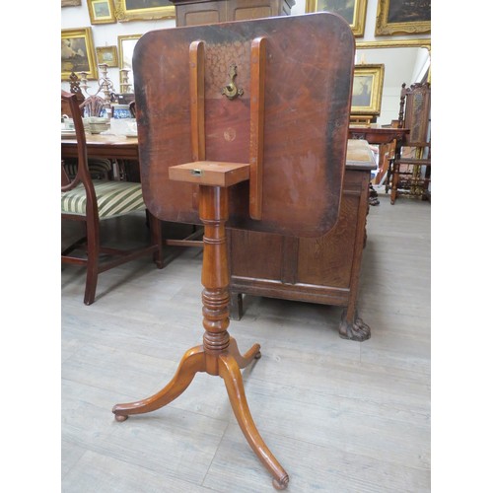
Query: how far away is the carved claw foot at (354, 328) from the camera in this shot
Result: Around 5.6 feet.
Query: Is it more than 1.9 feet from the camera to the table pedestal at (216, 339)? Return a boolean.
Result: true
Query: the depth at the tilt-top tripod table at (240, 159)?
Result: Estimated at 3.7 feet.
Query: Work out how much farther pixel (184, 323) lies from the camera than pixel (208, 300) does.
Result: Pixel (184, 323) is farther by 1.8 feet.
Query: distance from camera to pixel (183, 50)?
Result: Close to 3.7 feet.
